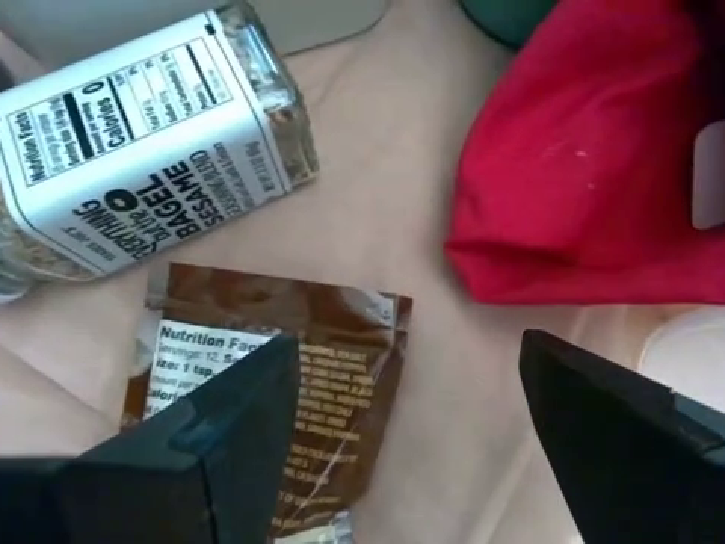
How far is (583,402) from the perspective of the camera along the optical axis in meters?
0.081

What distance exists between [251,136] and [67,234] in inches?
2.11

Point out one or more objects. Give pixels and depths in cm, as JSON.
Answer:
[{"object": "crumpled red cloth", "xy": [666, 136], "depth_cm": 13.8}, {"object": "white label", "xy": [107, 151], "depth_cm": 11.9}, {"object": "flat brown foil packet", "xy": [343, 392], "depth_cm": 13.6}]

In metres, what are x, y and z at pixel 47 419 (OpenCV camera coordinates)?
(-0.094, 0.044, 0.145)

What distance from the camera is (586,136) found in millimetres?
134

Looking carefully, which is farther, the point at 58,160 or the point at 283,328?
the point at 283,328

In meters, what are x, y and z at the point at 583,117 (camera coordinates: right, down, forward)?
(0.060, -0.042, 0.132)

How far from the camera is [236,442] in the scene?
0.069 m

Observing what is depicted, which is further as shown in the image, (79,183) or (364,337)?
(364,337)

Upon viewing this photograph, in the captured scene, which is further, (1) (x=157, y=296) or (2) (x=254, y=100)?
(1) (x=157, y=296)

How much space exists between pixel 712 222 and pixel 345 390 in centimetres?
12.7

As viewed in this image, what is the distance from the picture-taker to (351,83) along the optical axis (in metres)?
0.171

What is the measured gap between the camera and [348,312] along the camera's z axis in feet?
0.463

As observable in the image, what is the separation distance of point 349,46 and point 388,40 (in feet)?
0.047

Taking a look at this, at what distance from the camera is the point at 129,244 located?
0.141 m

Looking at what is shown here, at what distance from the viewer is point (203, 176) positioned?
0.428ft

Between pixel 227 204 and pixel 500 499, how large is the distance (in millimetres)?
114

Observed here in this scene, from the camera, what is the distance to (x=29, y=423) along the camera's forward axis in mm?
145
